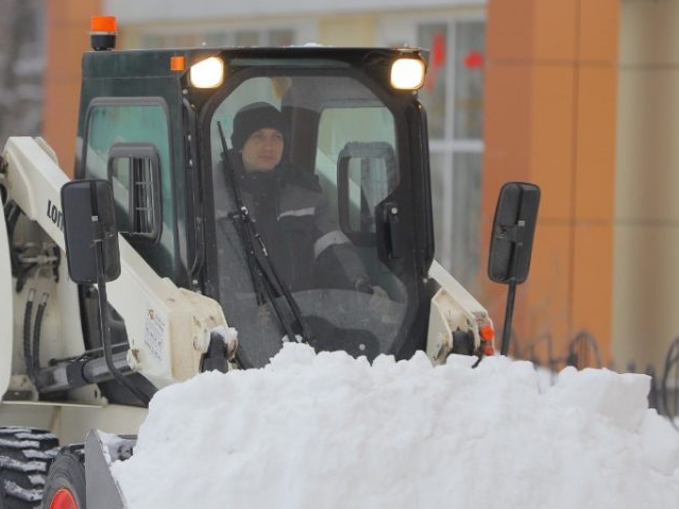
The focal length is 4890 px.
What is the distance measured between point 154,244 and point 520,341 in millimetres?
20880

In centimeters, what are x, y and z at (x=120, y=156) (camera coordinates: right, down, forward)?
(-85, -38, 1894)

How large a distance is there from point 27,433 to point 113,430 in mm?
431

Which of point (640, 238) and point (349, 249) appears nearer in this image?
point (349, 249)

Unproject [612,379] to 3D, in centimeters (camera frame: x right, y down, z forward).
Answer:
(95, 44, 1700)

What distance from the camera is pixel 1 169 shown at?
812 inches

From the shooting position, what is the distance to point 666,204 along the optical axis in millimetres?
40769

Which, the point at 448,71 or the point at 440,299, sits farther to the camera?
the point at 448,71

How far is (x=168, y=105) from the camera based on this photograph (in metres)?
18.3

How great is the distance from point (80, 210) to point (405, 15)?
94.8 feet

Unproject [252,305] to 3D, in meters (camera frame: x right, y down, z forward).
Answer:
(-0.32, 0.19, 18.17)

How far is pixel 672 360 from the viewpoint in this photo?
3608 cm

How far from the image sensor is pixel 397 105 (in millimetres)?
18928

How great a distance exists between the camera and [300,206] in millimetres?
18531

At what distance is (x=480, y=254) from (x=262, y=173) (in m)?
24.6

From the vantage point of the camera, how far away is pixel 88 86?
64.3 ft

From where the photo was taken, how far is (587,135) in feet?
133

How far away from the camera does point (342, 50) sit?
18.6 metres

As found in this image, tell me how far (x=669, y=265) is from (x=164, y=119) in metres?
22.7

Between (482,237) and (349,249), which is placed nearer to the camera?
(349,249)

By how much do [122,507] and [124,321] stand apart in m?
2.48
